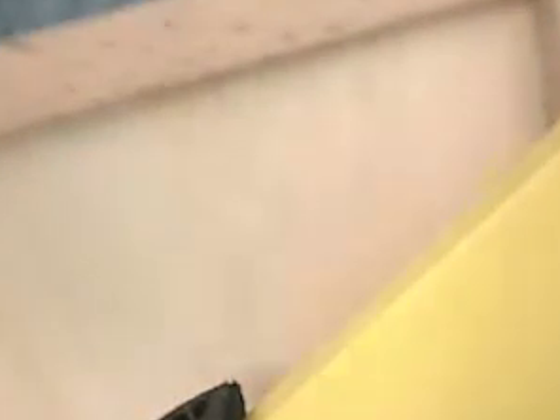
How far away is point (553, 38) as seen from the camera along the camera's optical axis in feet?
0.451

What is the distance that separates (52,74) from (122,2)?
0.016 metres

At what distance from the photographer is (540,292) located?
11.4cm

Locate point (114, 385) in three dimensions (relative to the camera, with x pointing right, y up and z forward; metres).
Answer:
(-0.029, -0.031, 0.151)

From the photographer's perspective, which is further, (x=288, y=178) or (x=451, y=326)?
(x=288, y=178)

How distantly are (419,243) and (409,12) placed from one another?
40 millimetres

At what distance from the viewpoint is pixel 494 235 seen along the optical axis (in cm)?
11.2

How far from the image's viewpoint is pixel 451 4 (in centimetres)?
13.2

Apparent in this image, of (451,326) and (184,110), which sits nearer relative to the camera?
(451,326)

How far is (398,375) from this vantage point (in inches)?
4.56

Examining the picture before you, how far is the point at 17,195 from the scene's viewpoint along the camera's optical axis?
140 millimetres

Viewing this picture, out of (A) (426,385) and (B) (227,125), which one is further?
(B) (227,125)

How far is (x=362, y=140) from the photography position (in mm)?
144

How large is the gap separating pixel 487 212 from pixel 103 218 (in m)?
0.064

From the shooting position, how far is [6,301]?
0.475 feet

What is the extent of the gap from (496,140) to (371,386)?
5.3cm

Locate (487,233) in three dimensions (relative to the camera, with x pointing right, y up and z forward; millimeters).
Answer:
(27, -3, 112)

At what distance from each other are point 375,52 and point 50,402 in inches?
3.23

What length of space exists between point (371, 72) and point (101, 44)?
0.140 feet

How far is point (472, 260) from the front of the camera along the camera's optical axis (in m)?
0.113

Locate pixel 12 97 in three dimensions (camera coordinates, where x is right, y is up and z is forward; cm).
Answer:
(-4.0, 1.7, 13.3)
